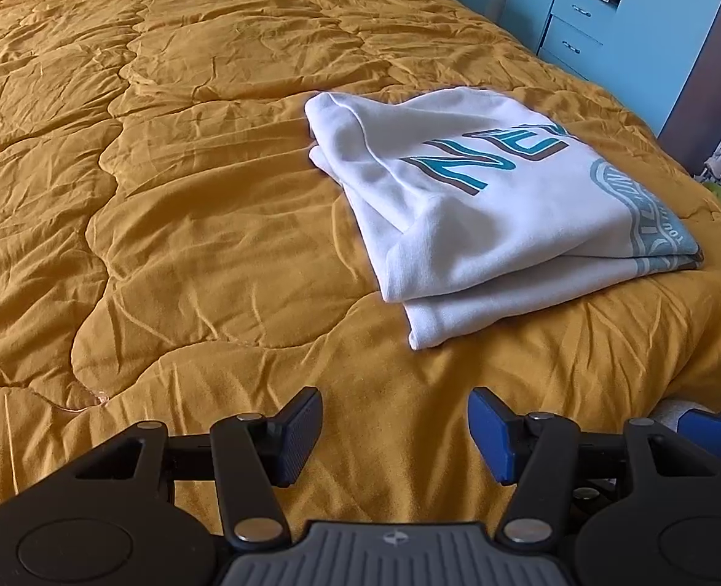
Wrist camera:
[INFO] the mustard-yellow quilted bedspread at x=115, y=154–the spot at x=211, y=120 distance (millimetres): 103
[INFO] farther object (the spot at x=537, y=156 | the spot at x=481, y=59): spot at x=481, y=59
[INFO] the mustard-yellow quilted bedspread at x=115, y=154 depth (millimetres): 372
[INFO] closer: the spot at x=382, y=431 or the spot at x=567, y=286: spot at x=382, y=431
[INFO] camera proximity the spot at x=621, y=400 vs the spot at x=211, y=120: spot at x=621, y=400
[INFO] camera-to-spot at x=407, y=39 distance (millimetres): 679
